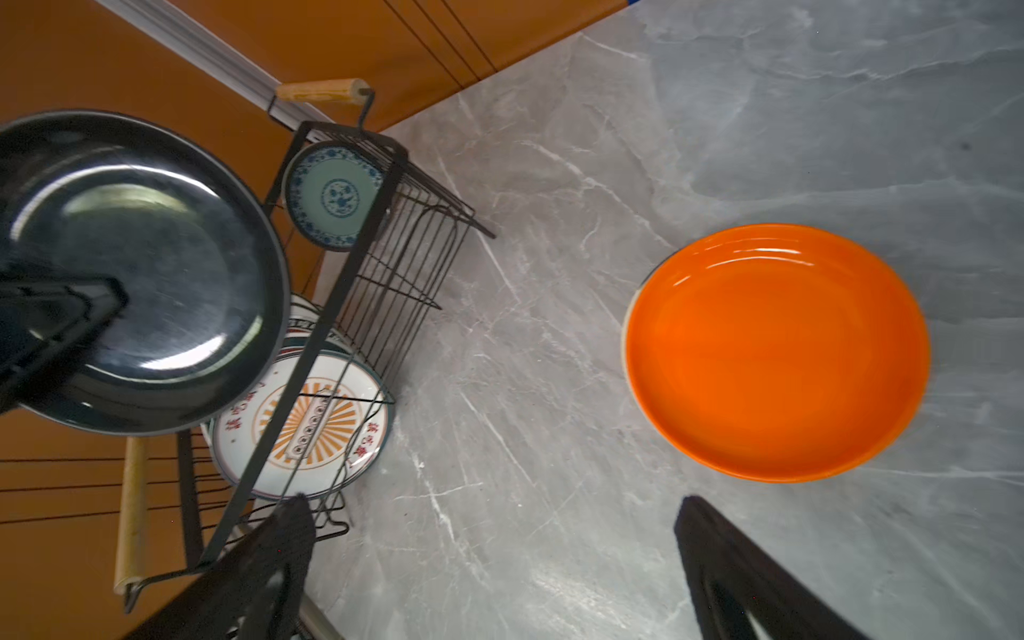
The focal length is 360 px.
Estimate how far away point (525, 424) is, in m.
0.34
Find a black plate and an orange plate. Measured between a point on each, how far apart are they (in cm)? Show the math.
Black plate: at (119, 201), depth ≈ 18.0 cm
Orange plate: at (776, 334), depth ≈ 23.7 cm
Difference across the image ≈ 38.1 cm
Depth difference = 23.7 − 18.0 = 5.7 cm
Total distance = √(difference across the image² + depth difference²) = √(38.1² + 5.7²) = 38.5 cm
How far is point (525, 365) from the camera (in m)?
0.36
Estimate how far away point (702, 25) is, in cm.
33.7
